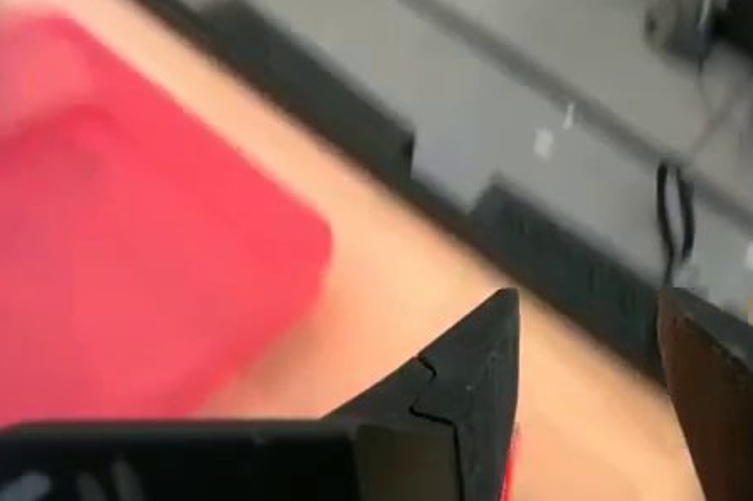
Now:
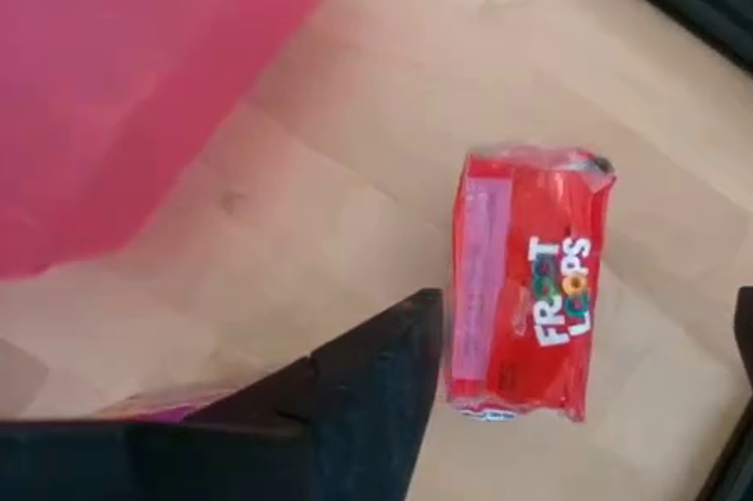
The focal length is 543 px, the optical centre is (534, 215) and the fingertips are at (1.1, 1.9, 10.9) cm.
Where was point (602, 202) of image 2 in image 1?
[514, 455]
